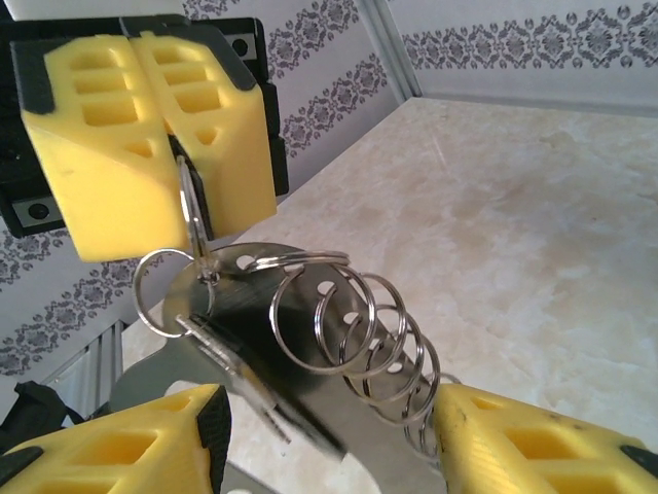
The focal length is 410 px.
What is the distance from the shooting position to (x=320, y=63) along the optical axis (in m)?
0.750

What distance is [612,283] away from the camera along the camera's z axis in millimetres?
334

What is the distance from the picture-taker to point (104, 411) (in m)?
0.555

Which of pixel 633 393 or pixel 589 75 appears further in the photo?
pixel 589 75

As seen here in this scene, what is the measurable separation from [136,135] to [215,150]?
0.016m

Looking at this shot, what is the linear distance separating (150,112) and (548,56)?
0.607 metres

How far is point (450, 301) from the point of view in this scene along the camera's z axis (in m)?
0.405

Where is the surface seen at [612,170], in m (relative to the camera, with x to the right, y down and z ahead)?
(0.295, -0.084, 0.418)

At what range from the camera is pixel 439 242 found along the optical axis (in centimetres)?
47.2

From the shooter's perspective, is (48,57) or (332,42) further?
(332,42)

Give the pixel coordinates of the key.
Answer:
(242,384)

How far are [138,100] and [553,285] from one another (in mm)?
369

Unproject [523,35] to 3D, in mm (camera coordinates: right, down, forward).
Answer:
(267, -296, 549)

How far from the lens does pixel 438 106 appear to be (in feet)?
2.345

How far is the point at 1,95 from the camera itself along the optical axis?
119 millimetres

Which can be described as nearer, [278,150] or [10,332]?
[278,150]

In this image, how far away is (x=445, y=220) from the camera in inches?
19.38

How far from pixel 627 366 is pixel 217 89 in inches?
12.94
